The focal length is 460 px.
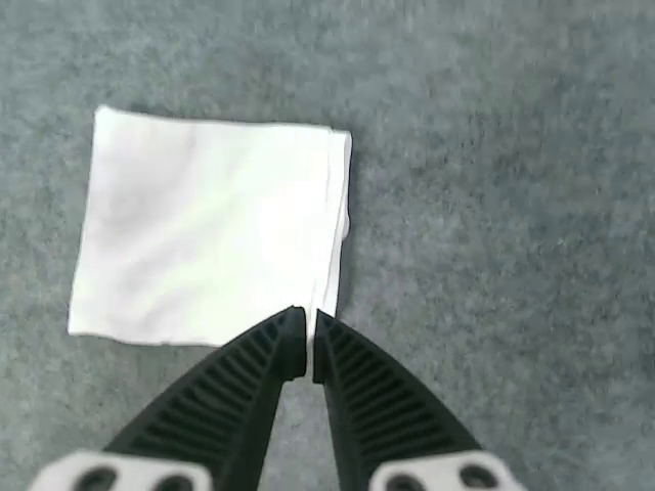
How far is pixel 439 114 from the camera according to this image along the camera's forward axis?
0.305 m

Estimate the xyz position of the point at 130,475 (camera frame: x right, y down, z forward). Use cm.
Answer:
(-3.1, 3.5, 7.0)

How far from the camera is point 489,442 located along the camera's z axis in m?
0.288

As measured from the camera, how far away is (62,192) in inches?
12.61

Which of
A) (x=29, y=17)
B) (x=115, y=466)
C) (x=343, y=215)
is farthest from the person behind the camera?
(x=29, y=17)

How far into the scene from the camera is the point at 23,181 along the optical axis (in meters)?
0.323

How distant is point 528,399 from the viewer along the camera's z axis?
0.289m

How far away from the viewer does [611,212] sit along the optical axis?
0.292 m

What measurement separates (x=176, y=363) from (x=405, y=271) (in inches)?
6.42

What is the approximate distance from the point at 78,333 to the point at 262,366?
0.852ft

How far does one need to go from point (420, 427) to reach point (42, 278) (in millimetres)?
316

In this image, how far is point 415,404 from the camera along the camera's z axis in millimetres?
94

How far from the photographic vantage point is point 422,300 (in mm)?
298

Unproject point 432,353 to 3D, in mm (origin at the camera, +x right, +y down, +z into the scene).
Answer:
(61, 69, 295)

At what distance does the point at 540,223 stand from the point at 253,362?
0.796 feet

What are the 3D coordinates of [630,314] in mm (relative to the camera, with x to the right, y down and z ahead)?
(183, 43, 288)

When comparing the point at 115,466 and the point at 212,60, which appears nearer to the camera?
the point at 115,466

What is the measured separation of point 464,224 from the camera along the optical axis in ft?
0.978

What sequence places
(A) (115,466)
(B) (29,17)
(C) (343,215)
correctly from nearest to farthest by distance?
(A) (115,466) → (C) (343,215) → (B) (29,17)

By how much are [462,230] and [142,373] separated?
230 millimetres

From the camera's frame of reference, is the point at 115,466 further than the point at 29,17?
No

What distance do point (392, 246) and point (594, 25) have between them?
0.642 feet
